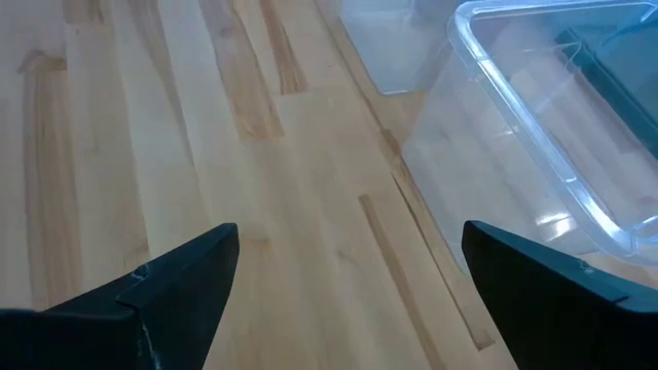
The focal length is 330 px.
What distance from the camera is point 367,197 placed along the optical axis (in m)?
0.311

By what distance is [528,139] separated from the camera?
7.32 inches

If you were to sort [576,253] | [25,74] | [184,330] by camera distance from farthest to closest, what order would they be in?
[25,74] > [576,253] > [184,330]

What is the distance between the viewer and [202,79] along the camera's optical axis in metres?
0.335

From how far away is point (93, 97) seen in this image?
0.302m

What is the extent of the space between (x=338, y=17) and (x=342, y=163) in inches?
8.47

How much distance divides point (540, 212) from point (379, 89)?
0.221 meters

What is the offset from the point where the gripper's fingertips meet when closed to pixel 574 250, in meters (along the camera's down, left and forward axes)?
(0.021, -0.135, 0.086)

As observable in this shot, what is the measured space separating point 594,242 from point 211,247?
0.591ft

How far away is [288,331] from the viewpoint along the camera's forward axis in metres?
0.246

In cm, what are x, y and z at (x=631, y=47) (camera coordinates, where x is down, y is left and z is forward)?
(-18.4, -41.4, 45.1)

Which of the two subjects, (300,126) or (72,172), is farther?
(300,126)

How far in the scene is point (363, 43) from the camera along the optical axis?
408 millimetres

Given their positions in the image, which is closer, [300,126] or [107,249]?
[107,249]

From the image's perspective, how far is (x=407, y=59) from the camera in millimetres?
411

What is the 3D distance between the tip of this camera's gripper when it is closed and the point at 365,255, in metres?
0.182

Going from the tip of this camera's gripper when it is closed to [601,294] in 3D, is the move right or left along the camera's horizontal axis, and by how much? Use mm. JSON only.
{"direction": "right", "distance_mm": 40}

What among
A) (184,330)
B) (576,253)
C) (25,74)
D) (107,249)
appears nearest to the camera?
(184,330)

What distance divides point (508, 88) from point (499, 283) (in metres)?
0.151

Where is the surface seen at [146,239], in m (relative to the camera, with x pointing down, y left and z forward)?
(0.043, 0.138, 0.255)

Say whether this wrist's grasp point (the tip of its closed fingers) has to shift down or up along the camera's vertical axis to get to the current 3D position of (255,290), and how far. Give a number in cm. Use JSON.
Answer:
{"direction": "down", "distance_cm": 6.3}

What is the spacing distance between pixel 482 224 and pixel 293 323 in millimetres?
188

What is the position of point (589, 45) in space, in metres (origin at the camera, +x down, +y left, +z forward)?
(-0.197, -0.376, 0.474)

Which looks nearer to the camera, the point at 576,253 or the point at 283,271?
the point at 576,253

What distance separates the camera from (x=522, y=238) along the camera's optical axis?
0.294 ft

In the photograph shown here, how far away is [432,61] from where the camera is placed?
419mm

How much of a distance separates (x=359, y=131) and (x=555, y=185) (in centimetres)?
19.8
